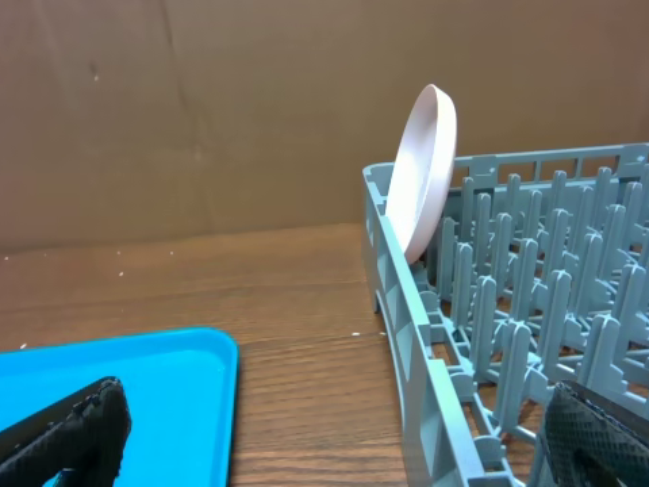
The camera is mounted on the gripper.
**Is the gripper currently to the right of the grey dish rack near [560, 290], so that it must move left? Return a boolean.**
false

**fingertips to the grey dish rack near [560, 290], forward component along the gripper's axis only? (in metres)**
0.189 m.

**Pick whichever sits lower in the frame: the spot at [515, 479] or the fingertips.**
The spot at [515, 479].

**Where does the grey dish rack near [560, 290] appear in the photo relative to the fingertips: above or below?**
Above.

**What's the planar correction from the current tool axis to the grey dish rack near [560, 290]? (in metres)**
Right by 0.154 m / down by 0.084 m.

